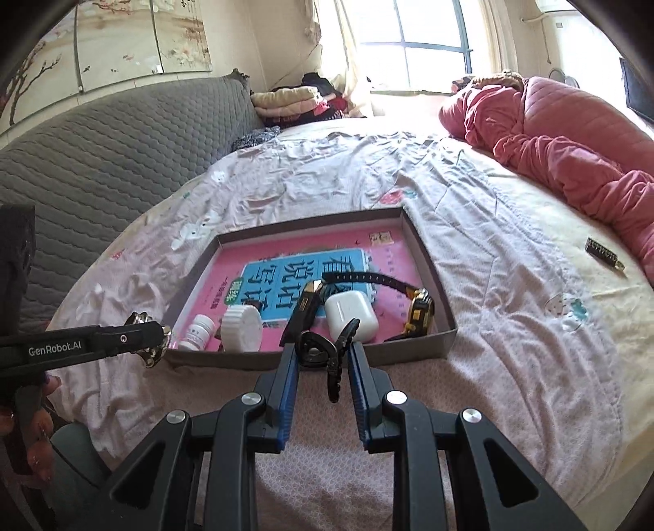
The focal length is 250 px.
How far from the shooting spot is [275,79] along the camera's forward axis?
2004mm

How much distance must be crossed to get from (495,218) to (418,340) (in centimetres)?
31.4

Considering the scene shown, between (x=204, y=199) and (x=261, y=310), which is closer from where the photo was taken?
(x=261, y=310)

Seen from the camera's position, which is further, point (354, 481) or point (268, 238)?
point (268, 238)

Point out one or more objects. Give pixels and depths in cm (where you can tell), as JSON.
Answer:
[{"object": "pink quilt", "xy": [572, 138]}, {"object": "grey padded headboard", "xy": [102, 138]}, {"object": "small black clip", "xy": [322, 354], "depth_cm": 12.3}]

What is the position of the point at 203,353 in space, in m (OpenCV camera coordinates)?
(-0.112, 0.063, 0.208)

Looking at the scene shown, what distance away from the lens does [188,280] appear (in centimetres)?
30.8

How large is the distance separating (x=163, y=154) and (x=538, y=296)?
1245mm

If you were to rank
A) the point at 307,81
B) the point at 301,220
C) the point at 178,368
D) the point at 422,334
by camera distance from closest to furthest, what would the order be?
1. the point at 422,334
2. the point at 178,368
3. the point at 301,220
4. the point at 307,81

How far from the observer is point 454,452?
5.7 centimetres

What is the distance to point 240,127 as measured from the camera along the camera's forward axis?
1331 millimetres

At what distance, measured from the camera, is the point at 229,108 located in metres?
1.22

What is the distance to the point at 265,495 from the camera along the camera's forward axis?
13.6cm

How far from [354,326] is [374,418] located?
7.1 cm

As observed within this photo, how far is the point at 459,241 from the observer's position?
0.32 metres

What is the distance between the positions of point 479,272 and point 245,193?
0.55m

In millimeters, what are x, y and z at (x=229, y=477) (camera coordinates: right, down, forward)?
(-22, 44, 42)

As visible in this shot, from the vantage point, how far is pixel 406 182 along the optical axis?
478 mm
